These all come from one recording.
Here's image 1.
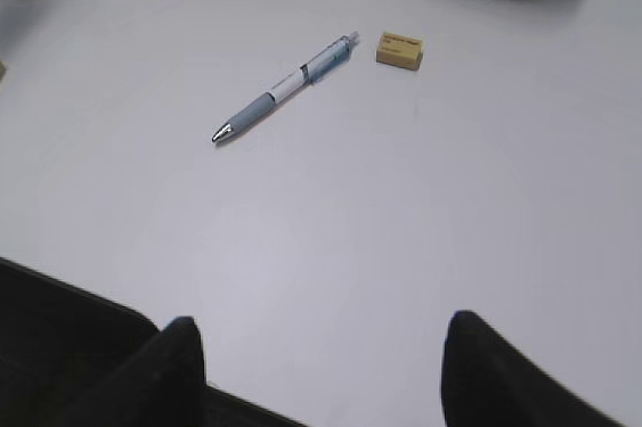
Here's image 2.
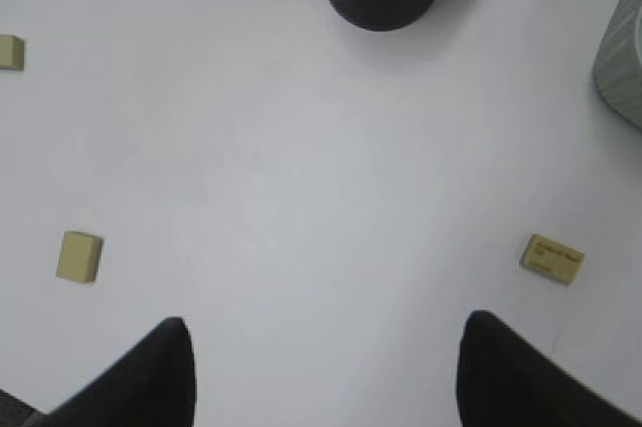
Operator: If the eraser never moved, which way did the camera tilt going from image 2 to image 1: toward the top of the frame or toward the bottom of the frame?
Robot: toward the bottom of the frame
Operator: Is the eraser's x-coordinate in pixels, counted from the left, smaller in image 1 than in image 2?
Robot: yes
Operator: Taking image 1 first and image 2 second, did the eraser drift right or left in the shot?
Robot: right
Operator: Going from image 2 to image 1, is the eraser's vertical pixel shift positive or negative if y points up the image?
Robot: positive
